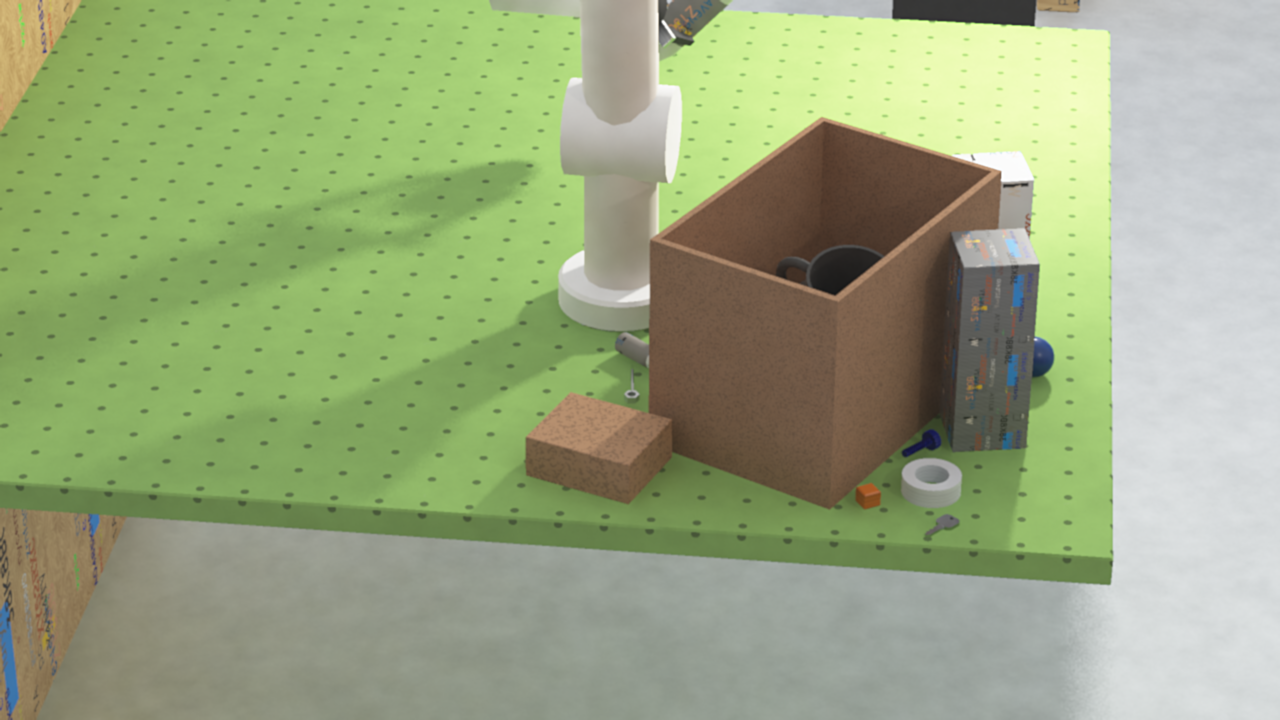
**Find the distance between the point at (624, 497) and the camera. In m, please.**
3.07 m

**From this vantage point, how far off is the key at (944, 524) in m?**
3.04 m

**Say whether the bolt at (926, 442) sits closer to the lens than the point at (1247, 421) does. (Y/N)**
Y

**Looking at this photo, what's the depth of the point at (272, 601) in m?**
4.21 m

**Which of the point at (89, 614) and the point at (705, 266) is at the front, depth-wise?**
The point at (705, 266)

